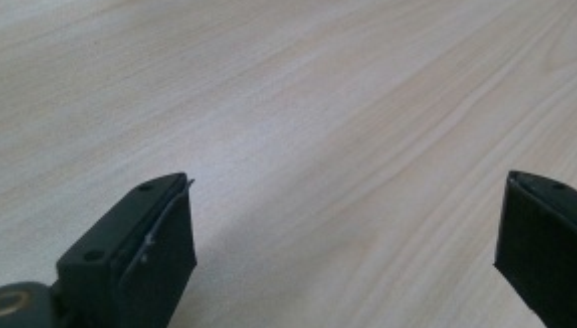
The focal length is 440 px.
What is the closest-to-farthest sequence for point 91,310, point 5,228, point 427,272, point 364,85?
point 91,310, point 5,228, point 427,272, point 364,85

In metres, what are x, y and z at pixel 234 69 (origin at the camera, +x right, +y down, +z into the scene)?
(-0.020, -0.035, 0.163)

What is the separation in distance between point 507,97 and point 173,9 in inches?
5.86

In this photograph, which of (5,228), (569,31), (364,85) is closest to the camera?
(5,228)

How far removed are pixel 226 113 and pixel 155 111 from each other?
0.023 meters

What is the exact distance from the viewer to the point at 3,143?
13.0 cm

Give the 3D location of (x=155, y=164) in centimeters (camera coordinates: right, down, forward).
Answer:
(-4.2, 0.0, 13.9)

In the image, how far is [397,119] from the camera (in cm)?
17.3

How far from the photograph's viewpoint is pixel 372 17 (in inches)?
7.67

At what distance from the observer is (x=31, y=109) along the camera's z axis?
136 mm

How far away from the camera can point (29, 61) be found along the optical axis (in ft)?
0.469

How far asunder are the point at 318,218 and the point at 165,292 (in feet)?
0.236

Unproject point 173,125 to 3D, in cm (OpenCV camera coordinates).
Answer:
(-3.8, -1.3, 14.6)

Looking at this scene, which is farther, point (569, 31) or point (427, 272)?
point (569, 31)

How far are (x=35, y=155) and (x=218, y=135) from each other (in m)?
0.055

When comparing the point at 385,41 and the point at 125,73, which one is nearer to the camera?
the point at 125,73

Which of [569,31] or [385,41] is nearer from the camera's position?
[385,41]

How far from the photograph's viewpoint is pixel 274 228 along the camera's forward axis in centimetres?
14.0

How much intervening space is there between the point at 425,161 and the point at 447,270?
0.138 ft

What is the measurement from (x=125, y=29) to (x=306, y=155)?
7.9 centimetres

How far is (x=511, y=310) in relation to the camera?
15.0 centimetres

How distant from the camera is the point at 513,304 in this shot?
15.1 cm

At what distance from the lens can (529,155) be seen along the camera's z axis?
18.4 cm
